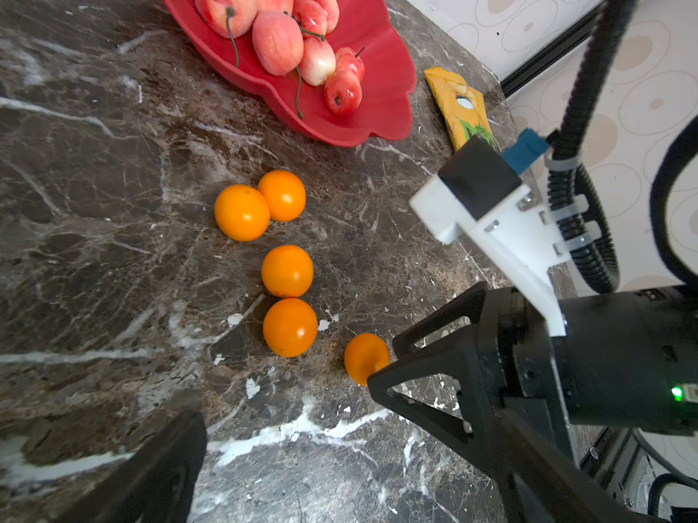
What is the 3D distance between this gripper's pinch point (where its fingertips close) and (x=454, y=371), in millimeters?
69

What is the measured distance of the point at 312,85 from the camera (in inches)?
11.00

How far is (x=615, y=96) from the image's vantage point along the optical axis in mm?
601

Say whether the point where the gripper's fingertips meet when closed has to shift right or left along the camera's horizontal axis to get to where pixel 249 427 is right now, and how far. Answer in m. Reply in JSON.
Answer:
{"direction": "left", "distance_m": 0.056}

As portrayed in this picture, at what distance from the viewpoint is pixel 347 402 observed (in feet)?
0.688

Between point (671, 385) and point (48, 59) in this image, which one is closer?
point (671, 385)

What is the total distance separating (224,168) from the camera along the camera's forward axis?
8.05 inches

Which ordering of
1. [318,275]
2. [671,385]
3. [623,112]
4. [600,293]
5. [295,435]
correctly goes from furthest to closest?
[623,112]
[318,275]
[295,435]
[600,293]
[671,385]

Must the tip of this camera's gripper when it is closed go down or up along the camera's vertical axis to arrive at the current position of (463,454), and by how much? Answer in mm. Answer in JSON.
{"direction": "down", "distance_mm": 42}

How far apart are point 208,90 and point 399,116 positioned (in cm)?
16.6

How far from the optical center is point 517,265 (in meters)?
0.139

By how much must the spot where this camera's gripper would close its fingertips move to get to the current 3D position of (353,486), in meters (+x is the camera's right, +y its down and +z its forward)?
(0.003, 0.090, 0.099)

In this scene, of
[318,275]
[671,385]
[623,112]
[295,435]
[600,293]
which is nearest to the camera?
[671,385]

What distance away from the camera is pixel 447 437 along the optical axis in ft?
0.512

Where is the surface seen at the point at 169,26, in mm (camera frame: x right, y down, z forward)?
(-130, -159, 210)

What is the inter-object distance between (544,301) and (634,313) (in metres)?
0.037

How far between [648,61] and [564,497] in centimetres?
83.0

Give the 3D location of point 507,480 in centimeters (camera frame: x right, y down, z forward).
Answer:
(4.7, 6.1, 8.8)

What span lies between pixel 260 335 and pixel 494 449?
13.8 centimetres

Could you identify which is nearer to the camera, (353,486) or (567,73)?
(353,486)

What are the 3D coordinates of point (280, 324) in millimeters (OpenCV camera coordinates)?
(-40, 34, 169)

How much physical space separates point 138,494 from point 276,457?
12.1cm

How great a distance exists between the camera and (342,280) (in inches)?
9.41

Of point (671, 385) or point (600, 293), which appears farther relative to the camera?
point (600, 293)

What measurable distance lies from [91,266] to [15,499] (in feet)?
0.294

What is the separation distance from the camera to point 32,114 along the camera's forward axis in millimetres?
148

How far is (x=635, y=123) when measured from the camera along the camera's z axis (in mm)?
578
